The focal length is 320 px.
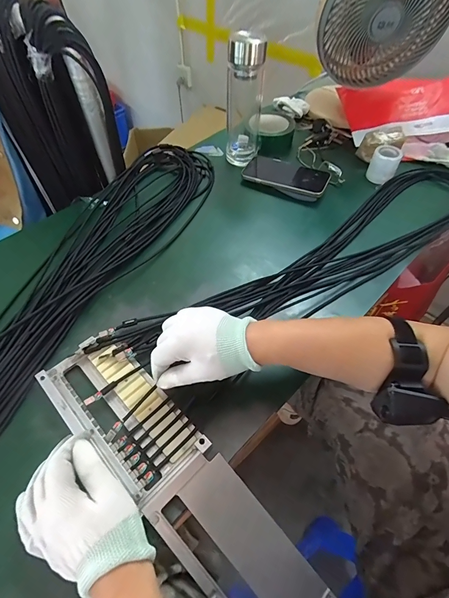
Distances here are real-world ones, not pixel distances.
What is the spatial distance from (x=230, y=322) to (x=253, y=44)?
46.1 cm

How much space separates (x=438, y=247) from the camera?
2.330 ft

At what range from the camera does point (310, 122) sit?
2.374ft

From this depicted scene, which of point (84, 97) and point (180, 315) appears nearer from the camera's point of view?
point (180, 315)

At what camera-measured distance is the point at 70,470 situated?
0.287m

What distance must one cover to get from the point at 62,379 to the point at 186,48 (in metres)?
1.630

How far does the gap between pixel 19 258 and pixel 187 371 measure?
20.17 inches

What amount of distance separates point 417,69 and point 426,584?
87.8 cm

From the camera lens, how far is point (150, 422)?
1.166ft

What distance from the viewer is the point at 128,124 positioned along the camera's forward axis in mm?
1973

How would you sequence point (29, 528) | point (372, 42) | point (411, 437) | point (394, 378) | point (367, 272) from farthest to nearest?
point (372, 42) > point (367, 272) > point (411, 437) > point (394, 378) > point (29, 528)

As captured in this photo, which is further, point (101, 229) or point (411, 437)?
point (101, 229)

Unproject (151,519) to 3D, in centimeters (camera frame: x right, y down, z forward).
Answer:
(-6.9, 20.8, 30.0)

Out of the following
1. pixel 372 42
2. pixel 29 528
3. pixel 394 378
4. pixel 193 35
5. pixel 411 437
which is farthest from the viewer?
pixel 193 35

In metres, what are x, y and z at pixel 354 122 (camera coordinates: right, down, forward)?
(0.318, -0.432, 0.779)

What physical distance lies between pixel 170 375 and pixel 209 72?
1.512m

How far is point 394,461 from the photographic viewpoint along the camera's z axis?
36.8 centimetres

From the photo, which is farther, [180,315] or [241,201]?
[241,201]

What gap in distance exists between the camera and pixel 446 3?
1.817ft

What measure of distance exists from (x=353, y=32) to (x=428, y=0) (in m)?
0.159

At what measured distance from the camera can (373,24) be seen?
564 millimetres

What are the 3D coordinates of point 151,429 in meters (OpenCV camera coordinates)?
(-0.081, 0.144, 0.352)

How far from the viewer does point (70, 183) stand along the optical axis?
61.4 centimetres
